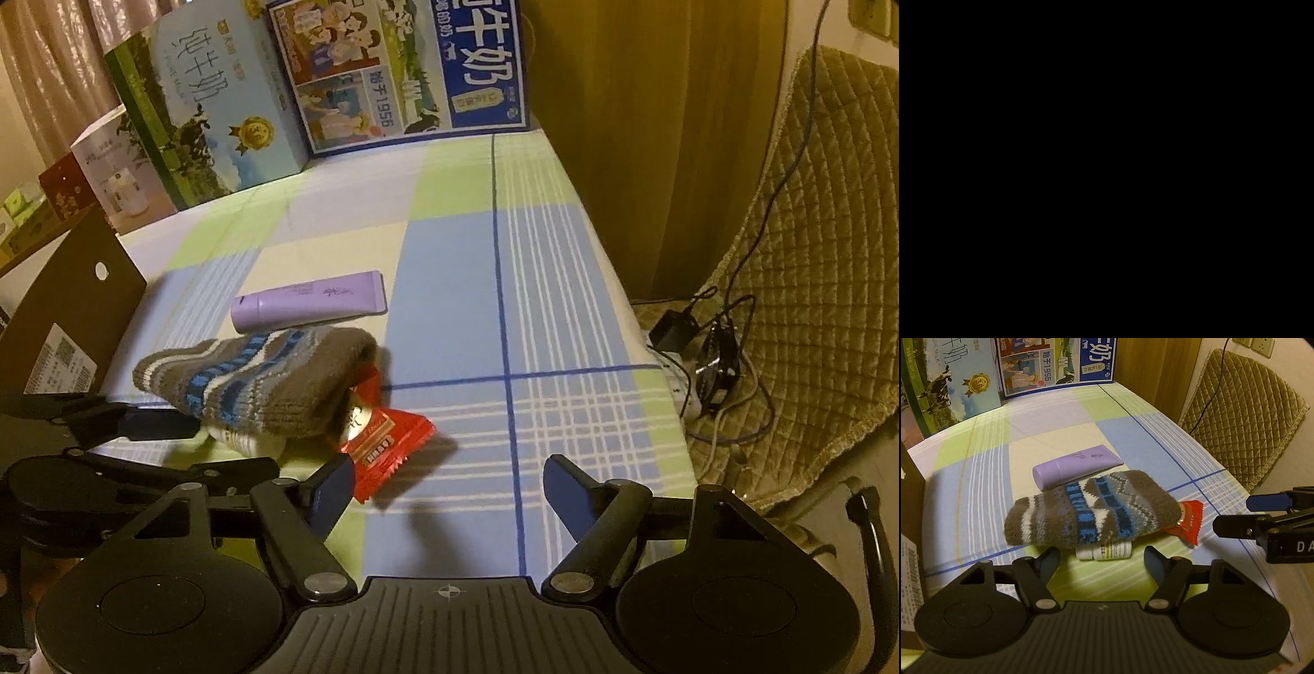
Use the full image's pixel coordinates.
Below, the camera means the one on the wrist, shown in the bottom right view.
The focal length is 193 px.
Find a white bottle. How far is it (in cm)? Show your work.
Pixel: (1108, 551)
Endpoints: (1076, 555), (1131, 549)
Span in the image = √((1131 − 1076)² + (555 − 549)²) = 55 px
Actual span ≈ 4.6 cm
Distance from the camera = focal length × actual span / span in the image = 193 × 4.6 / 55 = 16.1 cm
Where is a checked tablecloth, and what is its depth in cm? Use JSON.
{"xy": [986, 483], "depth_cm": 21.2}
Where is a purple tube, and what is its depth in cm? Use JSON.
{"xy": [1074, 466], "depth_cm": 20.8}
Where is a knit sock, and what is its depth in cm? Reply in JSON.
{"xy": [1092, 508], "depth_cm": 14.8}
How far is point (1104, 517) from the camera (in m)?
0.14
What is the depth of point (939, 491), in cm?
19.7
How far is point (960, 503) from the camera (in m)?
0.19
